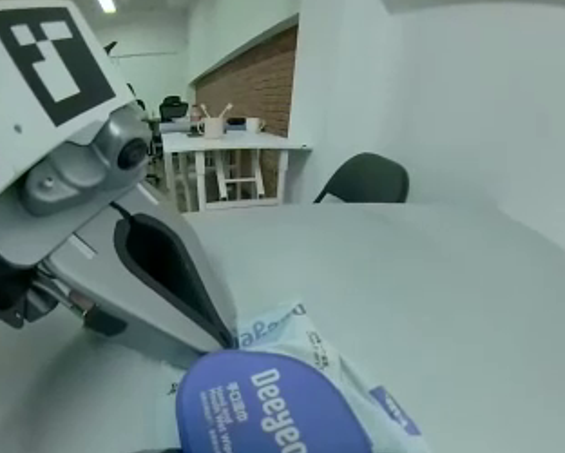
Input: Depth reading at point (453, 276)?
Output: Approx. 27.5 centimeters.
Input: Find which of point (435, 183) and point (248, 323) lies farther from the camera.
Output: Point (435, 183).
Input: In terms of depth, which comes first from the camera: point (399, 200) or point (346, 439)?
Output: Point (346, 439).
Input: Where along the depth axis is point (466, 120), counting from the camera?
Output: Approx. 71.3 centimeters.
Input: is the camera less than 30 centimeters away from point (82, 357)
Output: Yep.
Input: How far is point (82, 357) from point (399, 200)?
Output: Approx. 69.2 centimeters.
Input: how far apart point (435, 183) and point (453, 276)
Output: Approx. 65.0 centimeters.
